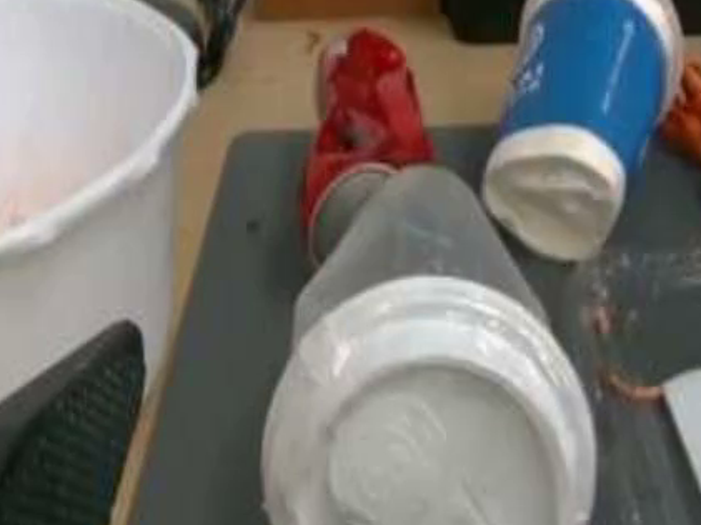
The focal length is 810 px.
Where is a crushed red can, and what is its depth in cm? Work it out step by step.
Position in the image: (370, 112)
Edge pixels: (314, 142), (431, 156)
Apparent size = √((431 − 314)² + (156 − 142)²) = 118 px
Physical size ≈ 5.8 cm
Depth = focal length × physical size / apparent size = 810 × 5.8 / 118 = 39.8 cm
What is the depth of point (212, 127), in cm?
51.7
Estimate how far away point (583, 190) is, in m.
0.371
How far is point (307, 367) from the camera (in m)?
0.215
